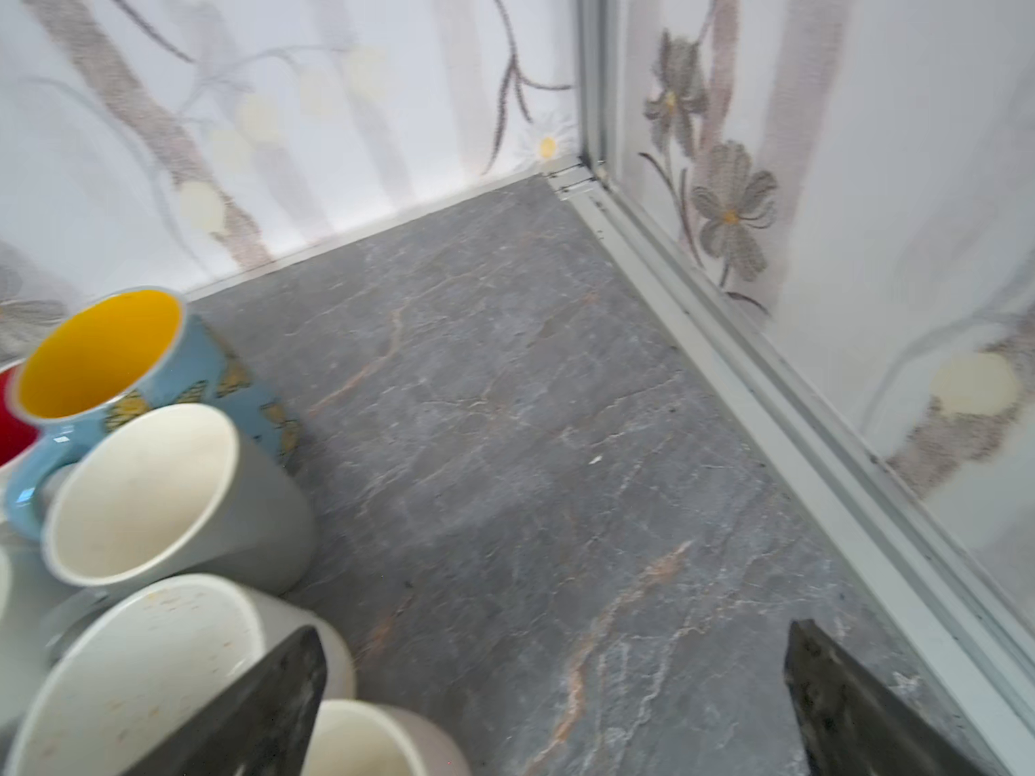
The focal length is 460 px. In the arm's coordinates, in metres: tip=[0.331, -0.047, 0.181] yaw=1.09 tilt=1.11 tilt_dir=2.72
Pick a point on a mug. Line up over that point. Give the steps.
Mug: pixel (133, 354)
Where the gripper would land: (591, 713)
Error right in the image ≈ -0.256 m
Error up in the image ≈ 0.166 m
Image right, in the arm's axes = (cos(yaw), sin(yaw)) = (cos(1.09), sin(1.09)) = (0.462, 0.887)
Image up, in the arm's axes = (-sin(yaw), cos(yaw)) = (-0.887, 0.462)
Move = error right × image right + error up × image up = -0.256 × (0.462, 0.887) + 0.166 × (-0.887, 0.462) = (-0.266, -0.150) m
Goal = tip + move = (0.331, -0.047) + (-0.266, -0.150) = (0.065, -0.197) m
Distance to move = √((-0.266)² + (-0.150)²) = 0.305 m
Already lined up (within 0.02 m)? 0.305 ≥ 0.02, so no
